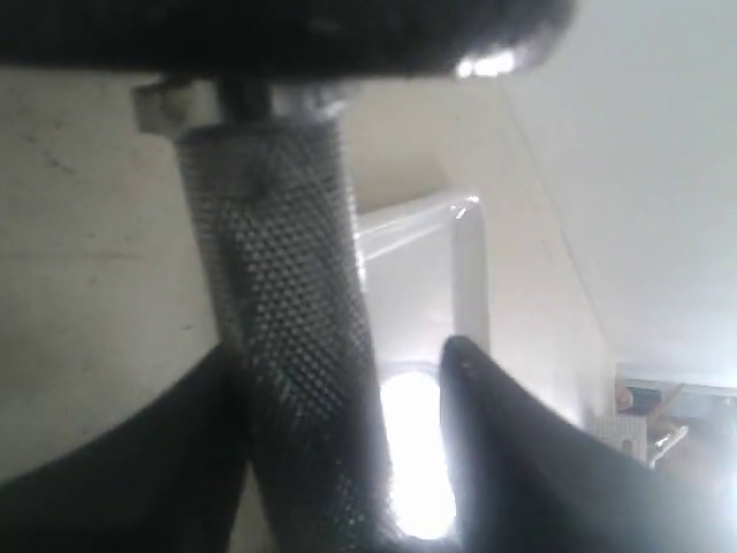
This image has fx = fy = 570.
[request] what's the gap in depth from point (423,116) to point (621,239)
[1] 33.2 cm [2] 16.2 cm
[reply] [1]
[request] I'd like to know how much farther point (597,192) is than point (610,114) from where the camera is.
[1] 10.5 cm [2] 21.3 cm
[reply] [1]
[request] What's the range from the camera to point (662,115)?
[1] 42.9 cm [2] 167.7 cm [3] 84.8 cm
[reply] [1]
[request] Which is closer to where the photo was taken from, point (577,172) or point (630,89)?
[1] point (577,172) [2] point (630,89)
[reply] [2]
